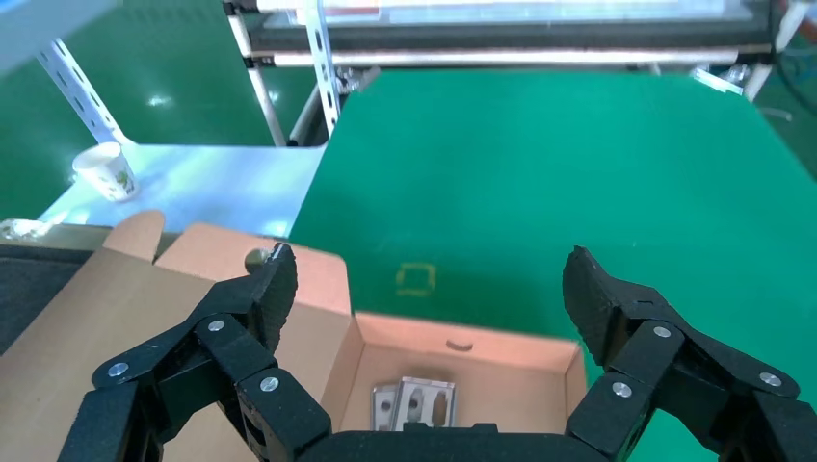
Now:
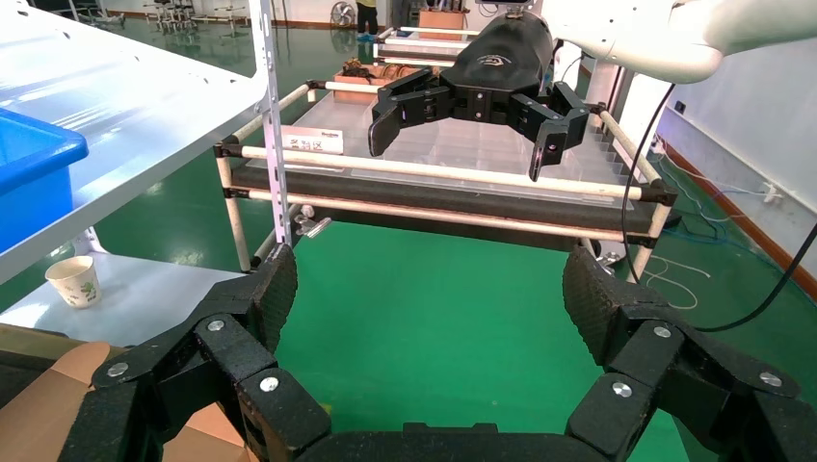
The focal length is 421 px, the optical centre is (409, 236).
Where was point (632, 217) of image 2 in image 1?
[750, 26]
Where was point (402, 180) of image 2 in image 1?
[452, 19]
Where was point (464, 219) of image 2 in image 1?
[534, 58]
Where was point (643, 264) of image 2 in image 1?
[757, 89]
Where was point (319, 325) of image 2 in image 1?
[398, 180]
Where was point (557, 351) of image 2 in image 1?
[696, 182]
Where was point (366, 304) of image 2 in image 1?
[448, 152]
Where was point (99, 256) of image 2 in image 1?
[126, 148]
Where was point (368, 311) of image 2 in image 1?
[453, 159]
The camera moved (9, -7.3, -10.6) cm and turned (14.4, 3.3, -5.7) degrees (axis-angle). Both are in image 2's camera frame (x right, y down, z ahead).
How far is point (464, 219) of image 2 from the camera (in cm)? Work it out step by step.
In image 1: (534, 58)
Lens distortion: small
Corrected for the turn = (534, 58) rotated by (-14.4, -3.3, 5.7) degrees = (511, 185)
Parallax in x = 511 − 464 = 47 px
Pixels from centre = 511 − 409 = 102 px
Depth = (focal length × move right − pixels from centre × move ahead) / parallax = (421 × 9 − 102 × (-10.6)) / 47 = (3789 − (-1081.2)) / 47 = 4870.2 / 47 = 103.6 cm
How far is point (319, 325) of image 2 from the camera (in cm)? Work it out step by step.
In image 1: (398, 180)
Lens distortion: small
Corrected for the turn = (398, 180) rotated by (-14.4, -3.3, 5.7) degrees = (374, 284)
Parallax in x = 374 − 319 = 55 px
Pixels from centre = 374 − 409 = -35 px
Depth = (focal length × move right − pixels from centre × move ahead) / parallax = (421 × 9 − (-35) × (-10.6)) / 55 = (3789 − 371) / 55 = 3418 / 55 = 62.1 cm
